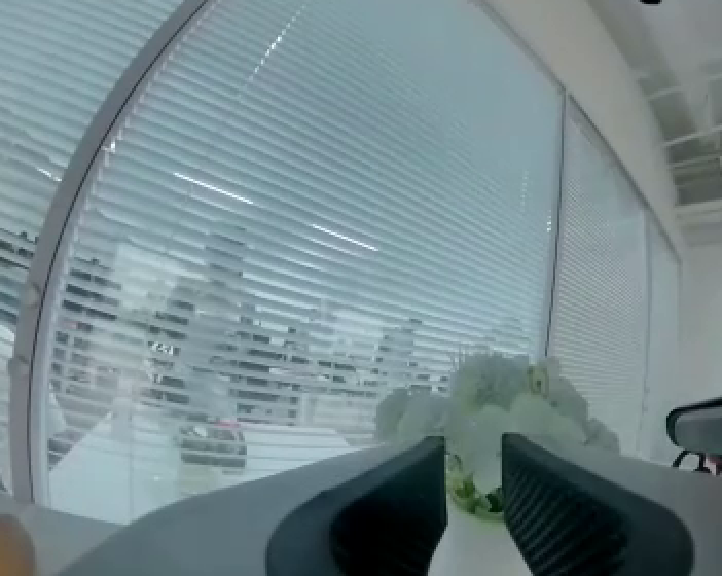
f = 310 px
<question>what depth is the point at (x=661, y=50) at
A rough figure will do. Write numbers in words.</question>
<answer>one hundred twenty-one centimetres</answer>
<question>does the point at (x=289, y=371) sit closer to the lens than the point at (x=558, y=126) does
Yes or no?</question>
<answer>yes</answer>
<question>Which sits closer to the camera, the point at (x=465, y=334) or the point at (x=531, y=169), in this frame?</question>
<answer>the point at (x=465, y=334)</answer>
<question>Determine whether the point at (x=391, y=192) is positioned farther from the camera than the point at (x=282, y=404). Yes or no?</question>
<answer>yes</answer>
